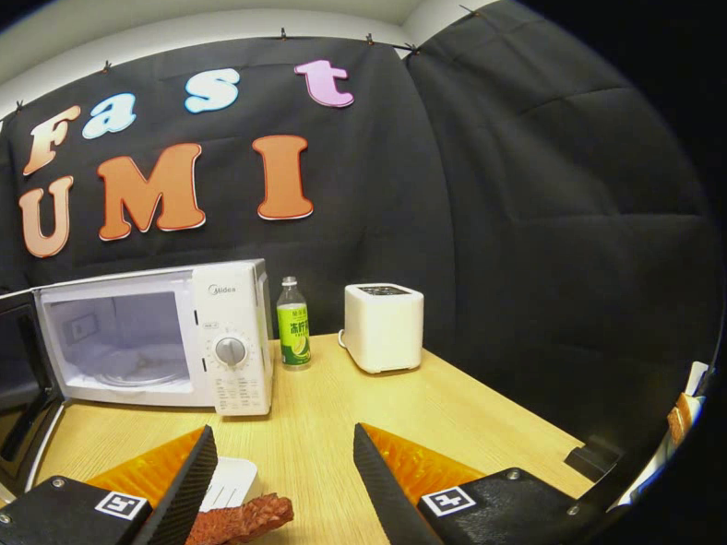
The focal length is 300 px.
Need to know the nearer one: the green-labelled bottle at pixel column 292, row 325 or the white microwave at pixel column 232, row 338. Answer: white microwave
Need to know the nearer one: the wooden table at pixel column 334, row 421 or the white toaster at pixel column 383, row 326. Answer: wooden table
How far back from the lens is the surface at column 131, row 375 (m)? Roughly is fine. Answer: 0.37
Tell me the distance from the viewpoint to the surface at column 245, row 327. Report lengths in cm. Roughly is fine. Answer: 34
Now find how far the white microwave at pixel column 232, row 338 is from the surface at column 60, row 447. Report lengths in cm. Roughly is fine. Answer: 35
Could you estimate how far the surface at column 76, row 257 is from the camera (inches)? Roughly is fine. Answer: 23
